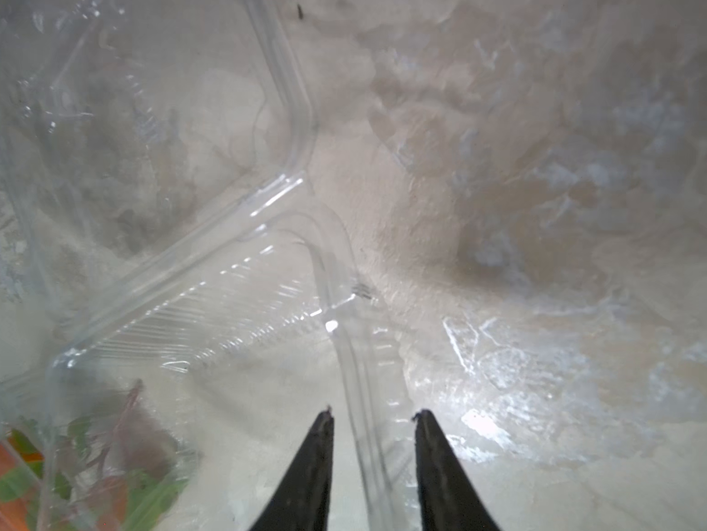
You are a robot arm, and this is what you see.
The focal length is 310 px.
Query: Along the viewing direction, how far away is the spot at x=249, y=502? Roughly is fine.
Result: 21 cm
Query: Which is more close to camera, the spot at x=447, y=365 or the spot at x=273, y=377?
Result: the spot at x=447, y=365
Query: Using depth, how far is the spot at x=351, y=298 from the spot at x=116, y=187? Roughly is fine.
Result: 14 cm
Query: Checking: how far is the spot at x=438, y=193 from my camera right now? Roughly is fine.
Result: 11 cm
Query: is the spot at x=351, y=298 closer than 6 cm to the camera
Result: no
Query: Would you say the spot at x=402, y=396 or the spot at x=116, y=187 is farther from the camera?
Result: the spot at x=116, y=187
